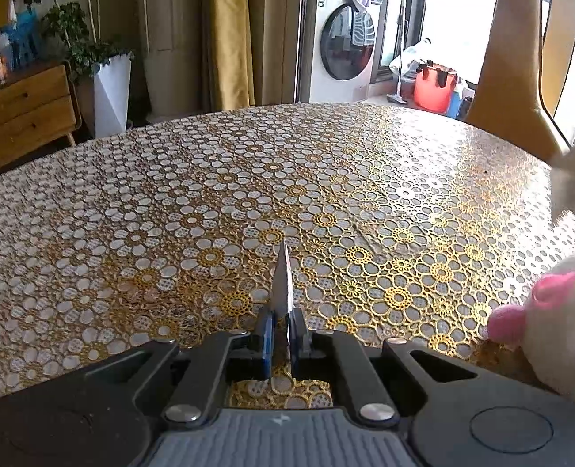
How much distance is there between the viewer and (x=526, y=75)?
1.791 ft

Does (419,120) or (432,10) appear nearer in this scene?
(419,120)

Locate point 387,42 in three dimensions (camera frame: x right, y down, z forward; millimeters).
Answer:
(701, -1329, 1952)

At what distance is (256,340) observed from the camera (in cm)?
9.7

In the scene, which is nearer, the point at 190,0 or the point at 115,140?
the point at 115,140

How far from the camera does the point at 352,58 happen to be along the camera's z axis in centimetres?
166.0

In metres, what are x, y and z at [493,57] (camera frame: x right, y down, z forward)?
(0.485, -0.413, 0.584)

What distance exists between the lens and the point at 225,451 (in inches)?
1.88

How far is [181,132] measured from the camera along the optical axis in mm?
375

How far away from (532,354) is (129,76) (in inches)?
63.74

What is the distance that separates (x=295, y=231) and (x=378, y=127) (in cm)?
24.8

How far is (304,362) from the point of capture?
91 mm

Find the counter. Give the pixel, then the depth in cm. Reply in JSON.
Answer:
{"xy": [177, 216], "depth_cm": 25.7}

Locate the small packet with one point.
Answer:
(283, 282)

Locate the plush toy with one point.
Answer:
[566, 339]

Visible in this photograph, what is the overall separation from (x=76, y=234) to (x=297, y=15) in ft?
4.388

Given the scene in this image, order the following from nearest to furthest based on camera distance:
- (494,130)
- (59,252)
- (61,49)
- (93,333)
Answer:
(93,333) → (59,252) → (494,130) → (61,49)

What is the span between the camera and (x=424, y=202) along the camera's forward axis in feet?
0.961

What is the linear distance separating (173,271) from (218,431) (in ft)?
0.570

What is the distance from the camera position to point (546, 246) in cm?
25.6
